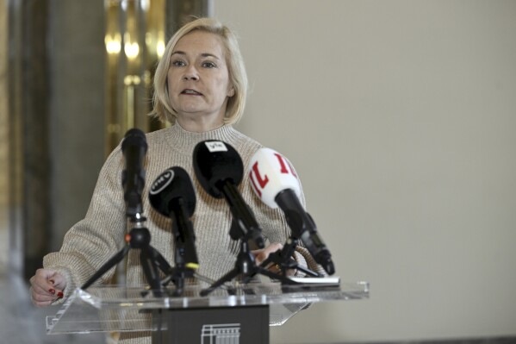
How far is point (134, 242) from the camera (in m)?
4.348
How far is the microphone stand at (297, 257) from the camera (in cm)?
443.5
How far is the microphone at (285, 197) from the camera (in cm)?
438.9
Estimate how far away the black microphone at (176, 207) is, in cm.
440.6
